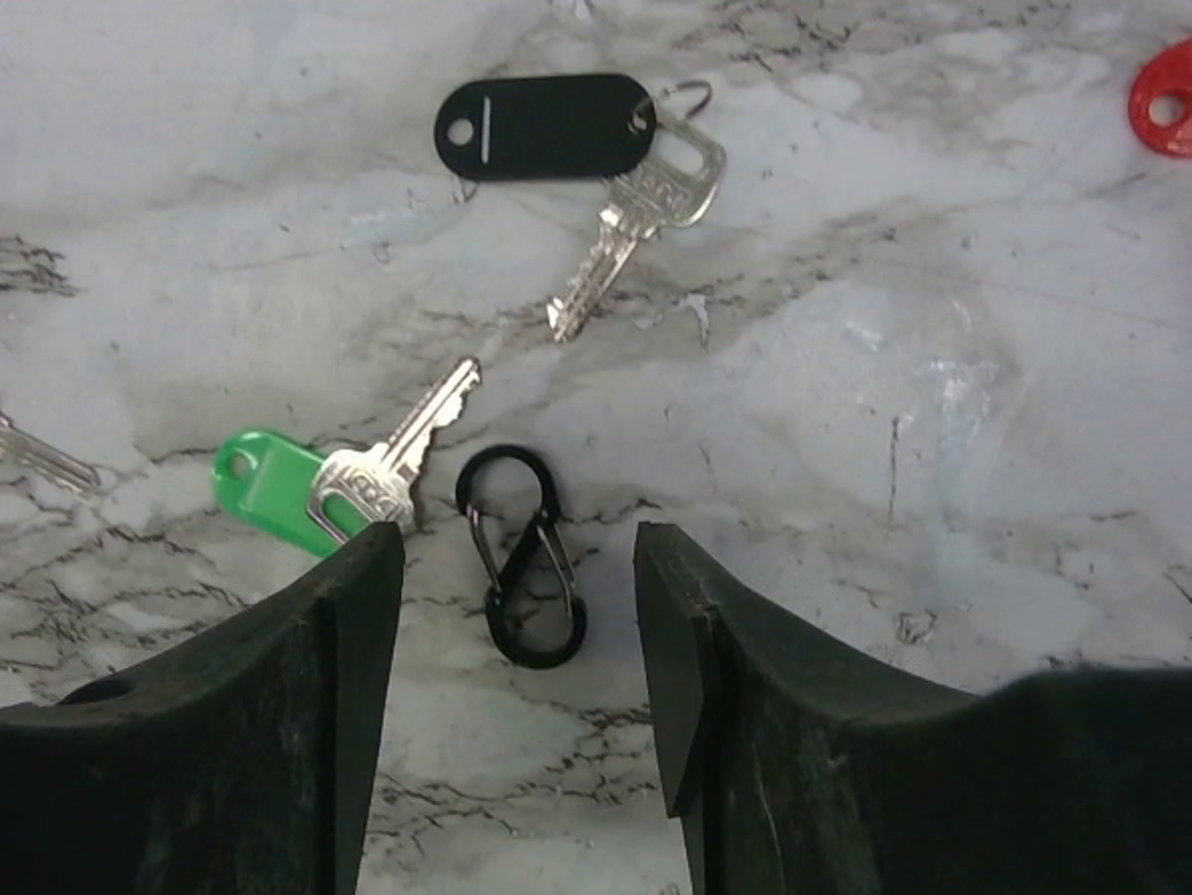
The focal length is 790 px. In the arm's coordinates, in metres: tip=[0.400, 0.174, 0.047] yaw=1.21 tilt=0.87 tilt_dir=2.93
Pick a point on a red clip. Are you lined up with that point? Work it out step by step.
Red clip: at (1162, 79)
Going straight down, the gripper lands at: (543, 518)
Error right in the image ≈ 0.123 m
Error up in the image ≈ 0.087 m
Image right, in the arm's axes = (cos(yaw), sin(yaw)) = (cos(1.21), sin(1.21)) = (0.353, 0.936)
Image up, in the arm's axes = (-sin(yaw), cos(yaw)) = (-0.936, 0.353)
Move = error right * image right + error up * image up = 0.123 * (0.353, 0.936) + 0.087 * (-0.936, 0.353) = (-0.038, 0.146) m
Goal = tip + move = (0.400, 0.174) + (-0.038, 0.146) = (0.362, 0.320) m
Length of the move = sqrt((-0.038)^2 + 0.146^2) = 0.151 m
Lined up (within 0.02 m)? 0.151 >= 0.02, so no
